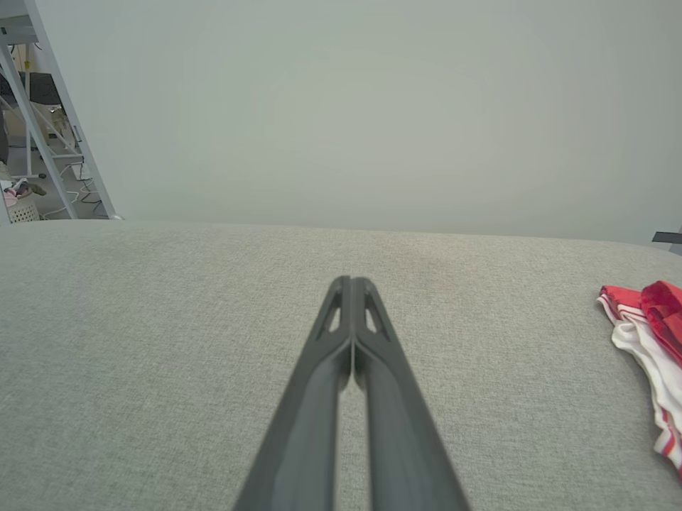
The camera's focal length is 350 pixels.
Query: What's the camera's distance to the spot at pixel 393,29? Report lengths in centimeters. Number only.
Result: 51.8
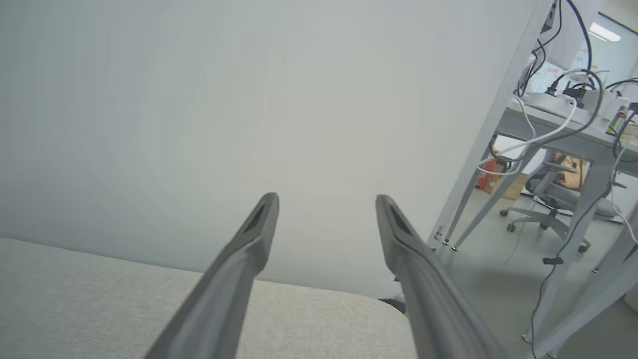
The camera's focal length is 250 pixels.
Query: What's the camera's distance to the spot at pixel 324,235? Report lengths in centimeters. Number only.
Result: 55.1
